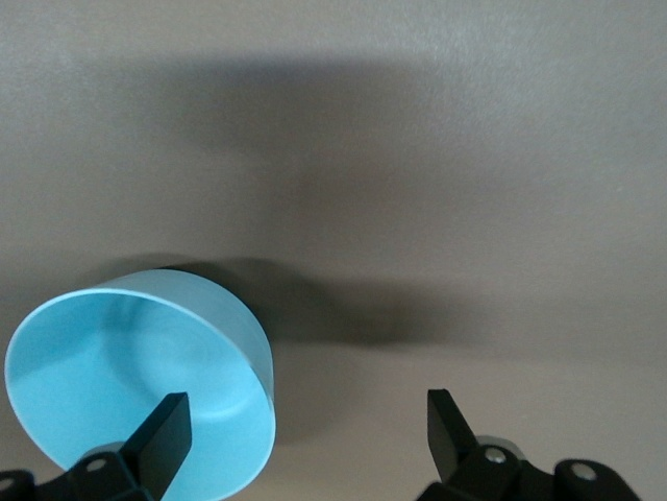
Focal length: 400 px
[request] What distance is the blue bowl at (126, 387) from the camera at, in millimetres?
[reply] Approx. 221 millimetres.
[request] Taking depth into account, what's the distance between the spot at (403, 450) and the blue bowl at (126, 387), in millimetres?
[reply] Approx. 158 millimetres.
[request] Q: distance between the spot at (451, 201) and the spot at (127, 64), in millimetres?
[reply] Approx. 146 millimetres.
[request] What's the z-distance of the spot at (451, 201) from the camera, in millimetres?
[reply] Approx. 173 millimetres.
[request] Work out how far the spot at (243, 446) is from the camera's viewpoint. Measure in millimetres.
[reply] Approx. 195 millimetres.
